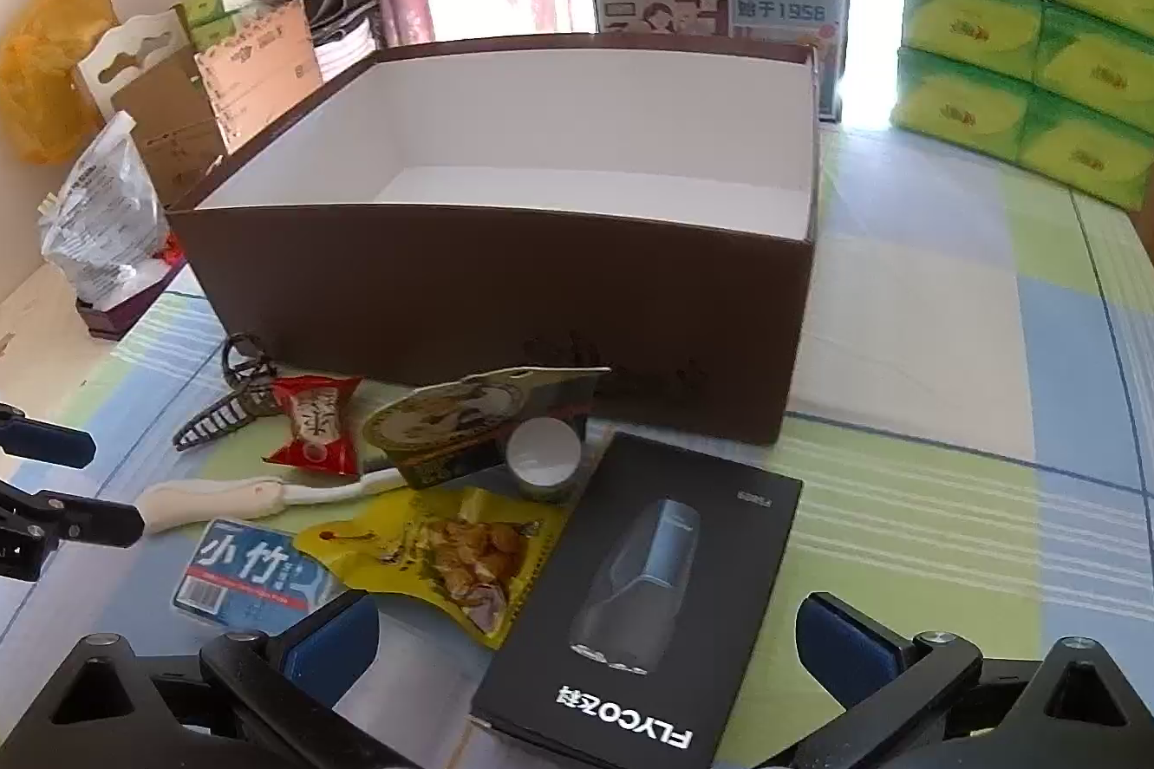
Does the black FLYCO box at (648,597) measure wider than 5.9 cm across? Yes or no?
Yes
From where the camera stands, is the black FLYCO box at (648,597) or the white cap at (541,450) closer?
The black FLYCO box
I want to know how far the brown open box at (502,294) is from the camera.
27 cm
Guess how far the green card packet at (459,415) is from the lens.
24 cm
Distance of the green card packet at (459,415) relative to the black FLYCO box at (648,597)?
10 cm
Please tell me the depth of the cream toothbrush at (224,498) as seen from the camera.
30 cm
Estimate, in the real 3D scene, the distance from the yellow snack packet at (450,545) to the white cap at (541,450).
6 cm
